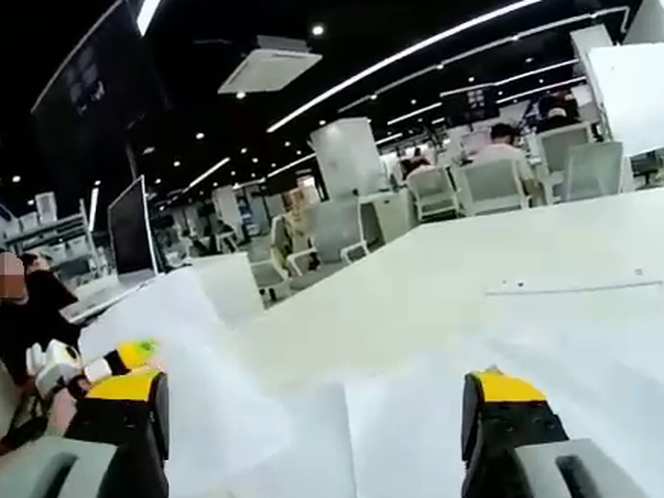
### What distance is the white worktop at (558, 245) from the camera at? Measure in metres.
about 0.52 meters

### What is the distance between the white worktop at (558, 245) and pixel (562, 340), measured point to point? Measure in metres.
about 0.34 meters

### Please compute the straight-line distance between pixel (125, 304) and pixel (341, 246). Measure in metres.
about 2.27 meters

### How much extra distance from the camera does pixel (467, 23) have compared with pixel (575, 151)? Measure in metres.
about 2.02 meters

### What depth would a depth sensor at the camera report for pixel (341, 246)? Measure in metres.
about 2.60 meters

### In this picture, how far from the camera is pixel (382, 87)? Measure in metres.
about 5.03 meters

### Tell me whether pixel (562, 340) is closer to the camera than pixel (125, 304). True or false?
true

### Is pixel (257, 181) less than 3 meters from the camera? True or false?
false

